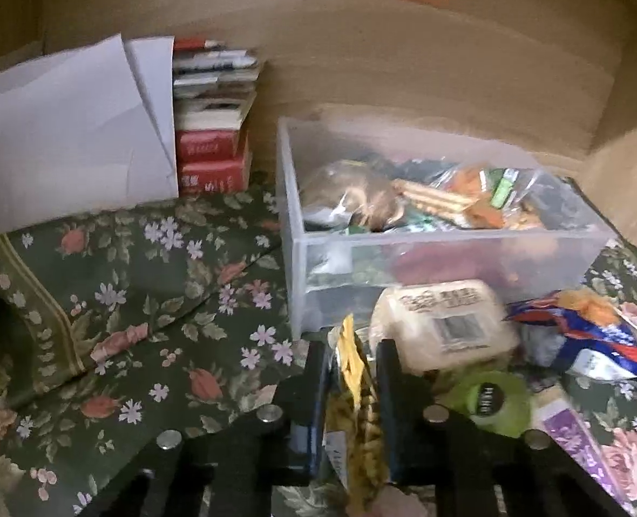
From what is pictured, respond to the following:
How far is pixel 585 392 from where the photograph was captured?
154 millimetres

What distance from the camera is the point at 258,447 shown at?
6.6 centimetres

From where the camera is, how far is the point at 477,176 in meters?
0.254

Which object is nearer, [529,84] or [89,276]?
[89,276]

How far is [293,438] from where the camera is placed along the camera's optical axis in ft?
0.235

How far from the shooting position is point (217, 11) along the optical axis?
9.97 inches

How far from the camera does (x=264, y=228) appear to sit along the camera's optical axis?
0.846 feet

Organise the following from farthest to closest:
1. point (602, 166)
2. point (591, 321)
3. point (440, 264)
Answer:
point (602, 166), point (440, 264), point (591, 321)

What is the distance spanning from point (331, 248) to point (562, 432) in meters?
0.153

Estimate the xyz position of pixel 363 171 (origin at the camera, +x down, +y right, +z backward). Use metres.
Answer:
(-0.061, 0.030, -0.225)

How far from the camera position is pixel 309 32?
0.283 metres

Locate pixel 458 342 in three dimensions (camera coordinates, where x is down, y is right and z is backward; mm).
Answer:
(43, 70, -153)

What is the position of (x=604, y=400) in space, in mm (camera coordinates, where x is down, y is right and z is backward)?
(98, 193, -147)

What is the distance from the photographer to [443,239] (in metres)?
0.158

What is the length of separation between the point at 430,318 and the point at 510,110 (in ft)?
1.152

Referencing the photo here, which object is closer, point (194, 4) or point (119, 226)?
point (119, 226)

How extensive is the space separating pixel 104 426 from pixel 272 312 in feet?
0.405

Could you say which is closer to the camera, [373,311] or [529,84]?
[373,311]

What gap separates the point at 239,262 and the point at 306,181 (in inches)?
2.90

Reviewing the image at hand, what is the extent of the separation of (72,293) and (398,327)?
0.220 meters

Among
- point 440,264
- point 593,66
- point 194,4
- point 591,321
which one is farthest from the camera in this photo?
point 593,66

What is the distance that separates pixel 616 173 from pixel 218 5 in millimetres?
569

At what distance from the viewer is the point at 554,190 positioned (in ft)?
0.819
